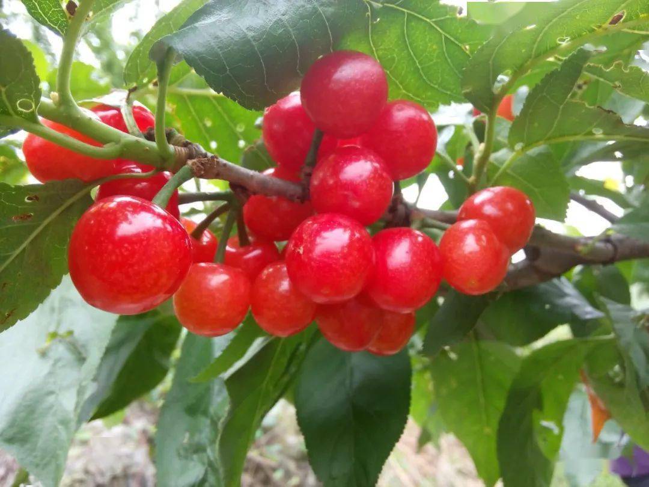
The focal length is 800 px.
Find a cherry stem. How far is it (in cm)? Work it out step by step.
Location: (226, 235)
Opposite edges: (217, 262), (235, 208)
Size in the image = √((235 − 217)² + (262 − 208)²) = 57 px
Physical size ≈ 1.2 cm
Distance = focal length × physical size / size in the image = 800 × 1.2 / 57 = 16.8 cm
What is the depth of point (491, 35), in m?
0.173
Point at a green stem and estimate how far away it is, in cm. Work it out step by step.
Location: (162, 106)
Opposite edges: (167, 163), (170, 47)
Size in the image = √((170 − 167)² + (163 − 47)²) = 116 px
Physical size ≈ 2.2 cm
Distance = focal length × physical size / size in the image = 800 × 2.2 / 116 = 15.2 cm
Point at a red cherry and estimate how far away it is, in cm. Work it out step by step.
Location: (127, 254)
Opposite edges: (67, 258), (191, 251)
Size in the image = √((191 − 67)² + (258 − 251)²) = 124 px
Physical size ≈ 2.1 cm
Distance = focal length × physical size / size in the image = 800 × 2.1 / 124 = 13.5 cm
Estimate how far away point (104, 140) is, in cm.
14.8
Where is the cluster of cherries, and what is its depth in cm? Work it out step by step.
Location: (315, 229)
Opposite edges: (74, 234), (533, 210)
Size in the image = √((533 − 74)² + (234 − 210)²) = 460 px
Physical size ≈ 9.1 cm
Distance = focal length × physical size / size in the image = 800 × 9.1 / 460 = 15.8 cm
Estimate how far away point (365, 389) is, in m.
0.219
